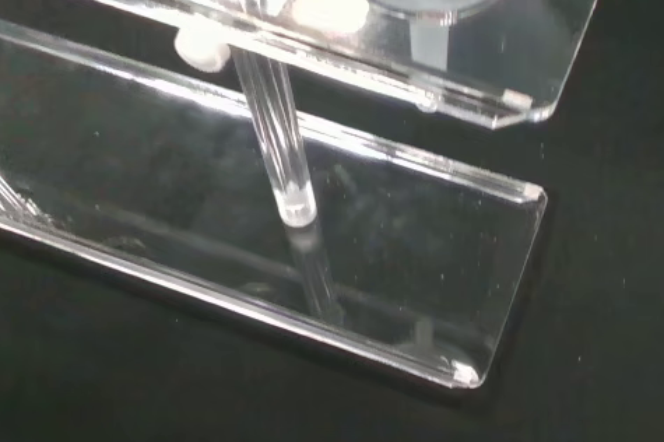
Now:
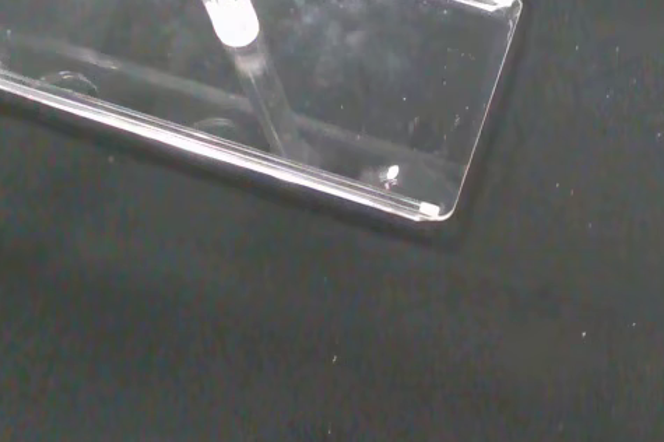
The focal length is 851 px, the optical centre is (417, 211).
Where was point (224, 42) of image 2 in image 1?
[285, 222]
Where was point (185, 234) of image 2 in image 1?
[237, 392]
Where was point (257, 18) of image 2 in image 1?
[315, 203]
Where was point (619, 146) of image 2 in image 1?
[636, 326]
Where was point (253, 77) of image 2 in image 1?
[305, 252]
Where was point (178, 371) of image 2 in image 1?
out of view
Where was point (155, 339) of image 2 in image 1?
out of view
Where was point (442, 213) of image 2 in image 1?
[474, 381]
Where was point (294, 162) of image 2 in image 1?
[339, 329]
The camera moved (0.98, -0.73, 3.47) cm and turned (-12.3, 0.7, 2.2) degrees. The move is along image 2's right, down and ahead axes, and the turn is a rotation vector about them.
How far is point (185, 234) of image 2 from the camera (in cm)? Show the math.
In image 1: (237, 392)
Lens distortion: small
Without the rotation = (237, 392) rotated by (12.3, -0.7, -2.2) degrees = (234, 214)
Shift in x = 234 - 185 = 49 px
Pixels from centre = 234 - 417 = -183 px
Depth = (focal length * move right - pixels from centre * move ahead) / shift = (851 * 0.98 - (-183) * 3.47) / 49 = (833.98 - (-635.01)) / 49 = 1468.99 / 49 = 30.0 cm
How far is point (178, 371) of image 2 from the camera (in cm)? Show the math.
In image 1: out of view, so can't triangulate
Depth ~ 28.9 cm
